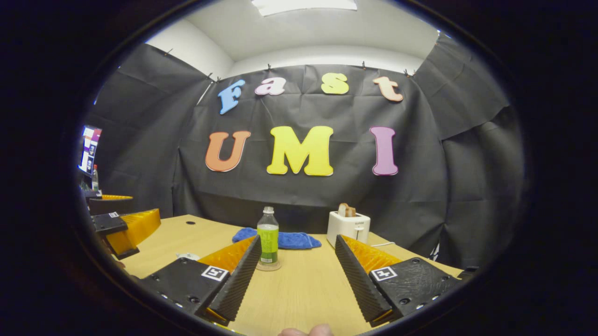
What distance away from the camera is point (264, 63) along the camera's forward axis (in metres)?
1.16

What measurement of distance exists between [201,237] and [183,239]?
0.09 m

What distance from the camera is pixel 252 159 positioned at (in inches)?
32.56

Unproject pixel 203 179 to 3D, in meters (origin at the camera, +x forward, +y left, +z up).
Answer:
(0.834, 0.643, -0.058)

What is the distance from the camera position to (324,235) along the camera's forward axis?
0.71m

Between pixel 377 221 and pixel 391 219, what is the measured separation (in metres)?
0.09

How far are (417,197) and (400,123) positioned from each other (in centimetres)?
52.4

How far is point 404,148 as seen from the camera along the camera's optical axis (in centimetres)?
70.5

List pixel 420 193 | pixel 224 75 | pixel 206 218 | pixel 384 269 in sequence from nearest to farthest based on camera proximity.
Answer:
pixel 384 269 < pixel 420 193 < pixel 206 218 < pixel 224 75

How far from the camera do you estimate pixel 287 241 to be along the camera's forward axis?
1.904 ft

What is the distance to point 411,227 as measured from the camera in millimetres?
618

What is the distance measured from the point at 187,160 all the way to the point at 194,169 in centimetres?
13.2

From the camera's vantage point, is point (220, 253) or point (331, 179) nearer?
point (220, 253)

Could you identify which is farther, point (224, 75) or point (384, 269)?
point (224, 75)

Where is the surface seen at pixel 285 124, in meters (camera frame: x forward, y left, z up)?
(0.864, 0.094, 0.324)

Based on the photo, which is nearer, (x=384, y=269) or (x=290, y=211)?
(x=384, y=269)

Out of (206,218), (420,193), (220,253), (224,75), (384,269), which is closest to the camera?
(384,269)

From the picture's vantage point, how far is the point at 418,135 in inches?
27.64

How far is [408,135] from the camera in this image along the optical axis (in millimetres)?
716

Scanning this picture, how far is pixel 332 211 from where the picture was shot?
0.72m

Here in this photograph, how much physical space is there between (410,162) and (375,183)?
0.918ft

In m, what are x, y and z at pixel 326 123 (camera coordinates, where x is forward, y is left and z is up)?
(0.831, -0.152, 0.321)

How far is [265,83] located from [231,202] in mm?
1069
